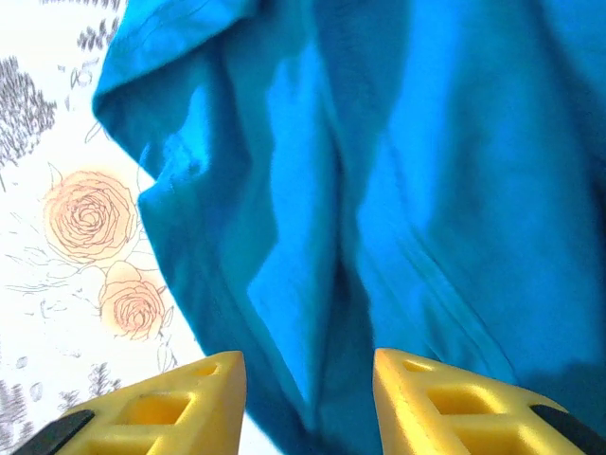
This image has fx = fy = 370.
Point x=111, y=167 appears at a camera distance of 5.9 inches.
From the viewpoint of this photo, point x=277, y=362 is 5.8 inches away.
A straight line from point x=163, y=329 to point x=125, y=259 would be 1.3 inches long.
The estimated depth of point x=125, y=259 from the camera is 5.9 inches.
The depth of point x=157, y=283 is 5.9 inches.
